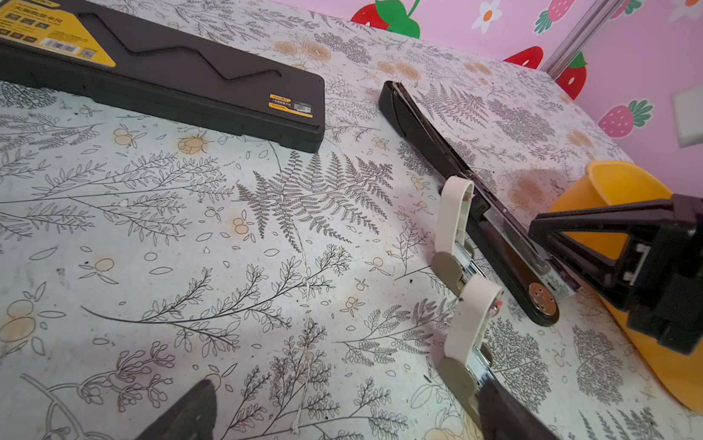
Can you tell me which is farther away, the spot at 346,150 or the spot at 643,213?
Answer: Out of the spot at 346,150 and the spot at 643,213, the one further from the camera is the spot at 346,150.
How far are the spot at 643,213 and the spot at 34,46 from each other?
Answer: The actual distance between the spot at 643,213 and the spot at 34,46 is close to 43.1 cm.
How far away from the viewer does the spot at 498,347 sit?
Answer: The spot at 498,347 is at a depth of 22.3 cm.
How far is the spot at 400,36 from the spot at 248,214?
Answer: The spot at 248,214 lies at a distance from the spot at 400,36 of about 45.2 cm.
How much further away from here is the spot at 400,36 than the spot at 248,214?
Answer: The difference in camera distance, the spot at 400,36 minus the spot at 248,214, is 30.0 cm.
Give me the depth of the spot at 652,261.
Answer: From the viewpoint of this photo, the spot at 652,261 is 18.1 cm away.
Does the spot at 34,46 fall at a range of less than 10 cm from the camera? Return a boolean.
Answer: false
